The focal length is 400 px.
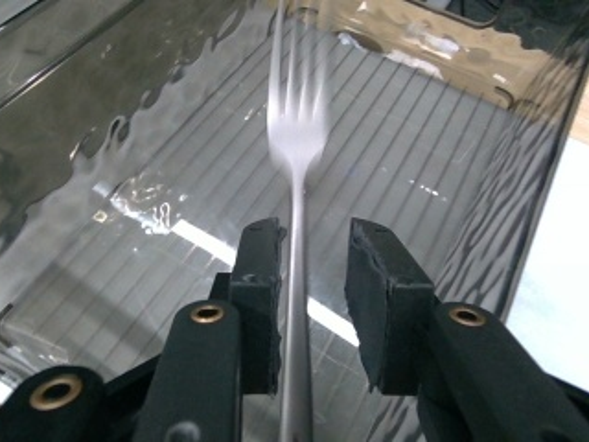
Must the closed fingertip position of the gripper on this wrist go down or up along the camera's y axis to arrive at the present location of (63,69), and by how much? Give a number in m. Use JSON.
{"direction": "up", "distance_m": 0.057}

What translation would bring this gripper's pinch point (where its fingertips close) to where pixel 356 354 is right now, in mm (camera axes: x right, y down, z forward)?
(22, 48, 52)

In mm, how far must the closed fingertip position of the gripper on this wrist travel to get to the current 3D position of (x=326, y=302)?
68

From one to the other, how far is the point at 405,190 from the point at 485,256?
7.4 cm

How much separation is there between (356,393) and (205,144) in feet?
0.45

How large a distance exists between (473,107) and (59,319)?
236 millimetres

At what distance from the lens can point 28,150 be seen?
13.2 centimetres

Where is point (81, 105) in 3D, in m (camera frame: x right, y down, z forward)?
(-0.079, -0.043, 0.144)

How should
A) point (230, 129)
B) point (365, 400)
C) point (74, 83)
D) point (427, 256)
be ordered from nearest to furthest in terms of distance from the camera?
1. point (74, 83)
2. point (365, 400)
3. point (427, 256)
4. point (230, 129)

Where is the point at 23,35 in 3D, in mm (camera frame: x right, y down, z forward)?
(-96, -65, 135)

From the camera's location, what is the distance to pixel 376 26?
24.0 cm

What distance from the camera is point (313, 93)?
22.7cm

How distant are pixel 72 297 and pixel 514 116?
0.23 m

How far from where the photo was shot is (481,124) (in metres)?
0.23

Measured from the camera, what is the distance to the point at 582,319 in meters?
0.18

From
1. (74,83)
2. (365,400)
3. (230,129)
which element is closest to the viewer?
(74,83)

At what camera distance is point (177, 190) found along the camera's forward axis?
19.2 cm

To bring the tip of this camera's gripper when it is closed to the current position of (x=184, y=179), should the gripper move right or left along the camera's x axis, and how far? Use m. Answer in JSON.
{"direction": "left", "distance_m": 0.057}

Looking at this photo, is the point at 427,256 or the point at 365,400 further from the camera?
the point at 427,256

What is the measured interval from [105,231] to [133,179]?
0.03m

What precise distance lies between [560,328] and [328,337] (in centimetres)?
10.0

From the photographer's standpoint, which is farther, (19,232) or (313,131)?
(313,131)

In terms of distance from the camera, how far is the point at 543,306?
18.1cm

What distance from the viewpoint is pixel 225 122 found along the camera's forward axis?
0.21 metres

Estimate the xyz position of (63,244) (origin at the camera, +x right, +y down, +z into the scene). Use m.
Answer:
(-0.103, 0.010, 0.173)

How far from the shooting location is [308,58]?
0.24 metres

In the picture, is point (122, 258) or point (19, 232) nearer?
point (19, 232)
